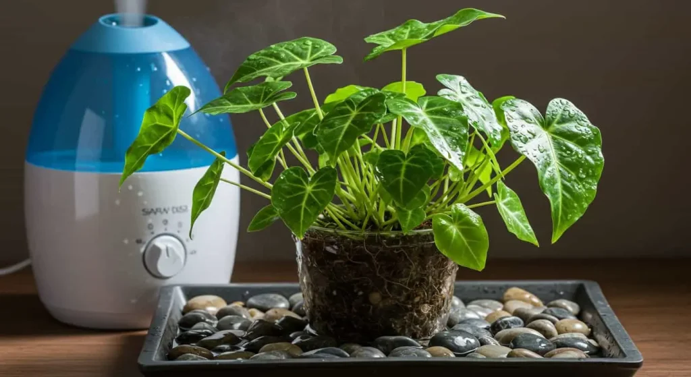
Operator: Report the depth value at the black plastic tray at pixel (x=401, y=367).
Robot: 98.4 cm
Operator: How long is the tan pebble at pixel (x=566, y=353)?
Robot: 3.2 cm
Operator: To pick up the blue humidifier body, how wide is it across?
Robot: 18.8 cm
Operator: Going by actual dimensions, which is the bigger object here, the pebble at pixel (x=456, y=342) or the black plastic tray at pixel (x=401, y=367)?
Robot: the black plastic tray
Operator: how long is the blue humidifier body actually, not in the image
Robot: 26.7 cm
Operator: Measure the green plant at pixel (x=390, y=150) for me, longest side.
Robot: 34.3 cm
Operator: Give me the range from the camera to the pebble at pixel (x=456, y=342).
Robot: 104.5 cm
